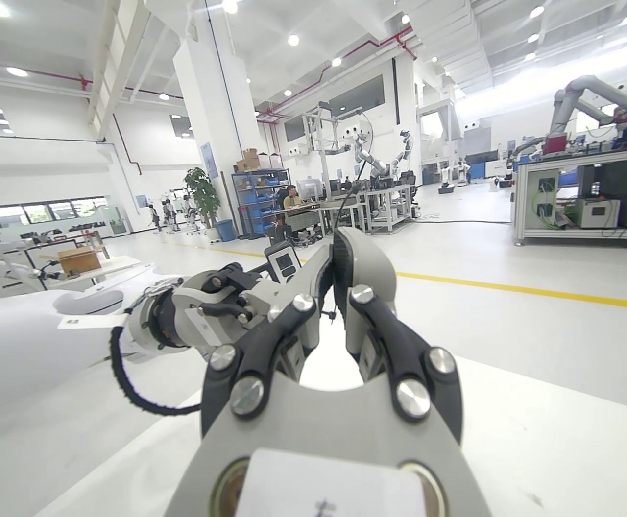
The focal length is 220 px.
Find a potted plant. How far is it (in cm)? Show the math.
Position in the image: (201, 187)
Opposite edges: (194, 202), (216, 192)
Size in pixels = √((216 - 194)² + (202 - 192)²) = 24 px
True size ≈ 49.9 cm
Distance = focal length × true size / size in pixels = 220 × 49.9 / 24 = 457.4 cm
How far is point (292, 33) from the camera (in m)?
4.374
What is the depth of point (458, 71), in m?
5.486
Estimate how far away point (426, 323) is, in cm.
155.3
